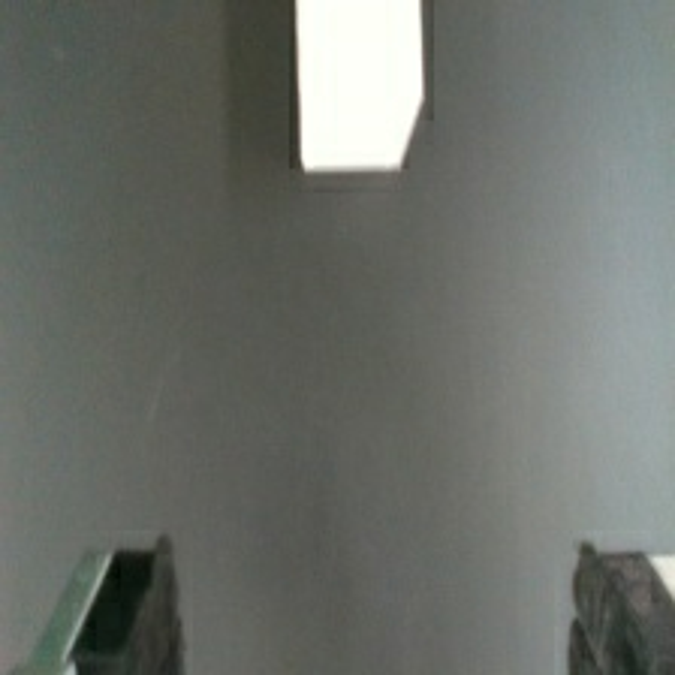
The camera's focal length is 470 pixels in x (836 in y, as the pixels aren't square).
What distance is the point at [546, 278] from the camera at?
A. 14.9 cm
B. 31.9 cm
A

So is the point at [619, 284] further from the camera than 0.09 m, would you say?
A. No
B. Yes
B

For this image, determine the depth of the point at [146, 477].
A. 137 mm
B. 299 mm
A

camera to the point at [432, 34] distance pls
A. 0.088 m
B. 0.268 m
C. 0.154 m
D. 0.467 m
C

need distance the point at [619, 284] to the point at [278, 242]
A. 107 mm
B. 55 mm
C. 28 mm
A

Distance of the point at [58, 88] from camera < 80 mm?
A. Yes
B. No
B

